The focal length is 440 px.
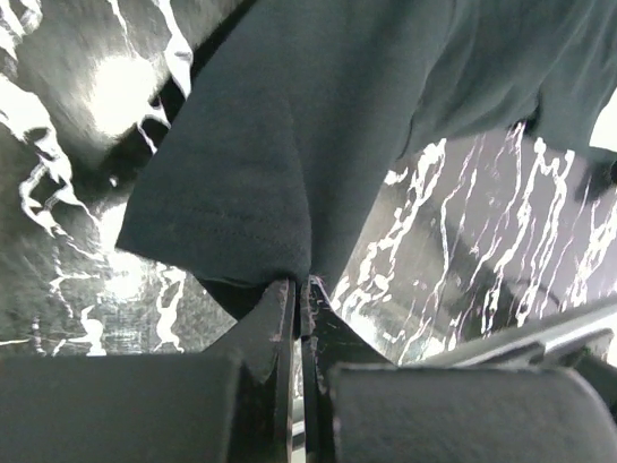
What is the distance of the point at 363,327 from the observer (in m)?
0.297

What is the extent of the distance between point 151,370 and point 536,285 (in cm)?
45.2

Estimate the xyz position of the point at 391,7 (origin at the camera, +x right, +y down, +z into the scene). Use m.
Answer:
(0.039, -0.107, 0.208)

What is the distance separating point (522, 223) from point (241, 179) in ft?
0.939

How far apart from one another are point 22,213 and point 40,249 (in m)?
0.016

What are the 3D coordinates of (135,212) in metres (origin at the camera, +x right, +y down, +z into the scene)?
(-0.064, -0.007, 0.163)

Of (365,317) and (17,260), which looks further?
(365,317)

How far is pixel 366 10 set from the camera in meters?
0.204

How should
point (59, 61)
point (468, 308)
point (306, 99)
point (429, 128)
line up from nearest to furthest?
1. point (59, 61)
2. point (306, 99)
3. point (429, 128)
4. point (468, 308)

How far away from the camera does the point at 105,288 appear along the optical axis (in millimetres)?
189

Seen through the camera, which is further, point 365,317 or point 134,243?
point 365,317

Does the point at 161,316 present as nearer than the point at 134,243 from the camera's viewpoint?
No

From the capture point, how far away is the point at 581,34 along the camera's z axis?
0.947 ft

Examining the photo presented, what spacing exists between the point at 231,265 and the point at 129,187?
0.061m

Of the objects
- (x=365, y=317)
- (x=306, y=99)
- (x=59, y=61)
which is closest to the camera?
(x=59, y=61)

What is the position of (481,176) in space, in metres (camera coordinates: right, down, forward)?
(0.123, -0.039, 0.313)

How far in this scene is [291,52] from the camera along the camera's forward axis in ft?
0.634

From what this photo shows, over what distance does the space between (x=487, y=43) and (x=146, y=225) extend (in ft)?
0.707

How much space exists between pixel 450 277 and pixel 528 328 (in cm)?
17.3

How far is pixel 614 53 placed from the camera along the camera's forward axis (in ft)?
1.072

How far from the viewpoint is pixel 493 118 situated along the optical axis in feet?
0.926

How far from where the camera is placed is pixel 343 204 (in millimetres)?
208

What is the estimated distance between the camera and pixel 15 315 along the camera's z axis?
17.2 cm
